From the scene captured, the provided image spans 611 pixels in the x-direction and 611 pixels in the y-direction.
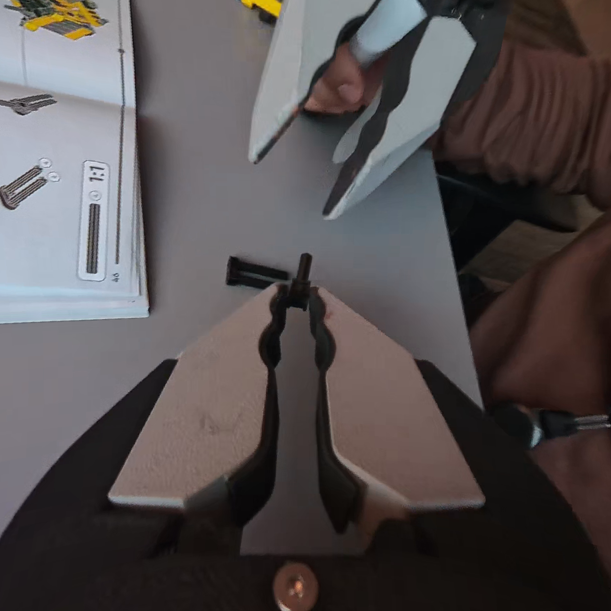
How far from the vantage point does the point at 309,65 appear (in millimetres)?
135

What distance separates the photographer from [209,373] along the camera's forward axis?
9.0cm

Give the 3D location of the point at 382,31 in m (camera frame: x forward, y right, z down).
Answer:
(0.185, 0.036, -0.127)

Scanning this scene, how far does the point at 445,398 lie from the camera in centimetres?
8.4

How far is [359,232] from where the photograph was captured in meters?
0.236

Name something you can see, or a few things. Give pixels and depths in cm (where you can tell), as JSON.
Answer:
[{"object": "tiny black pin", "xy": [301, 282]}, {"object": "instruction booklet", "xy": [9, 185], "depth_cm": 15.2}]

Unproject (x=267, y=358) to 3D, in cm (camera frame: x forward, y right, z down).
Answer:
(10.3, -1.1, 1.5)

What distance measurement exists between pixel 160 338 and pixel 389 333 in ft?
0.392

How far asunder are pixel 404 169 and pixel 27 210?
230 millimetres

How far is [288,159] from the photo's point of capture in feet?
0.792

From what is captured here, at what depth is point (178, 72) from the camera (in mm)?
239

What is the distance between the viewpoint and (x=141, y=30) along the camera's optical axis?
244 millimetres

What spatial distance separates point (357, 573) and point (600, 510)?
0.232 meters

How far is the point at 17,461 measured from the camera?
0.127 meters

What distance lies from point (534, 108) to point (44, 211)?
36.6 cm
